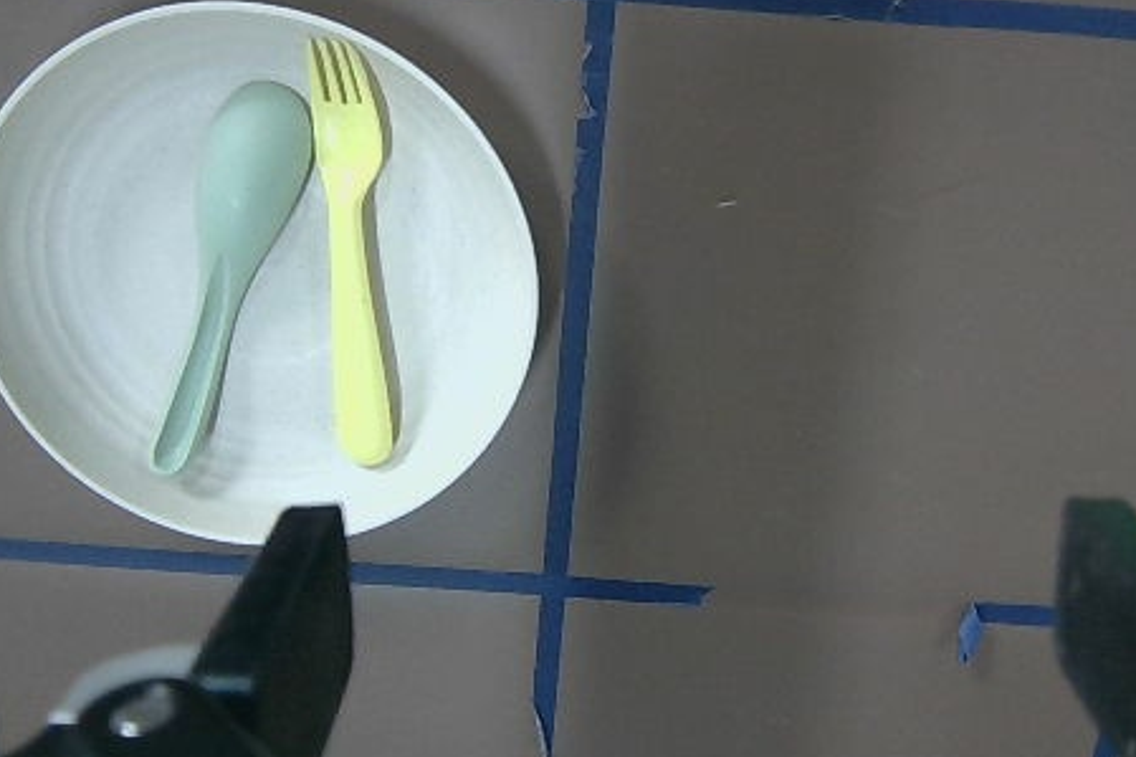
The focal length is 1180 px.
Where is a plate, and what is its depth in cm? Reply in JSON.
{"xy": [79, 267], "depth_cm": 42.2}
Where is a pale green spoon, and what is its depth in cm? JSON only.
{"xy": [259, 140], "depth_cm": 40.4}
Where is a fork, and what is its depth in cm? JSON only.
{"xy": [350, 145], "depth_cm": 40.7}
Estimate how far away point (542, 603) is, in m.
0.476
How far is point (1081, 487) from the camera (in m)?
0.459
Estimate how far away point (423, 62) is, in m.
0.411
